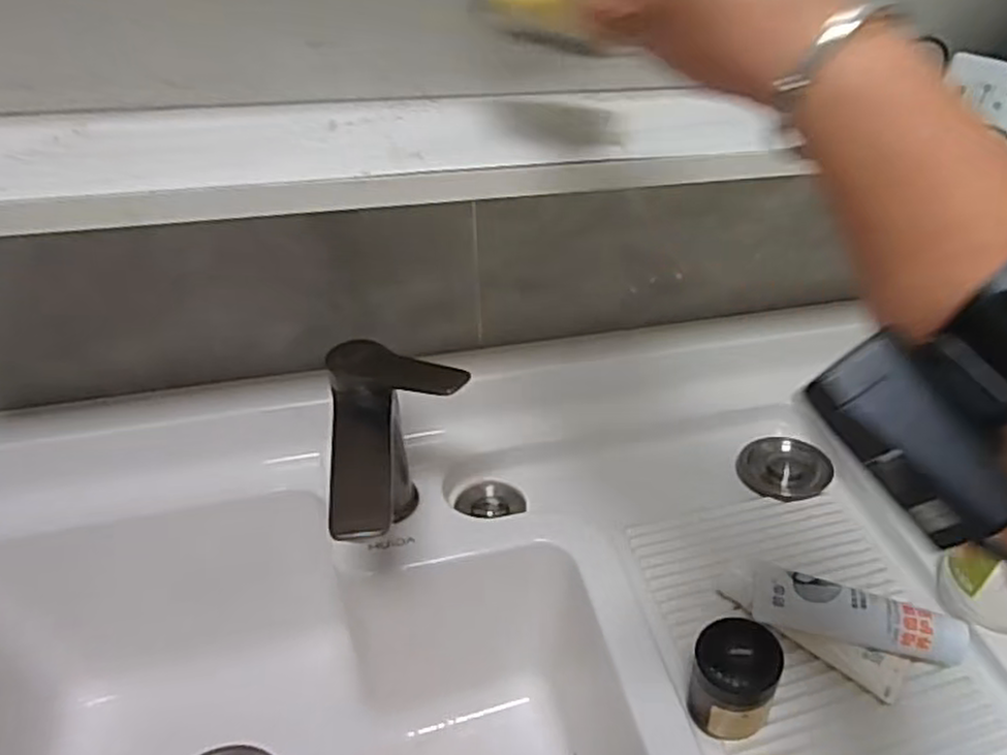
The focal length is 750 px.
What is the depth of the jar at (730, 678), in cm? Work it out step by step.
Endpoints: (733, 616), (733, 741)
Physical span ≈ 8.5 cm
Span in the image = 741 - 616 = 125 px
Distance from the camera = focal length · physical span / span in the image = 750 · 8.5 / 125 = 51.0 cm
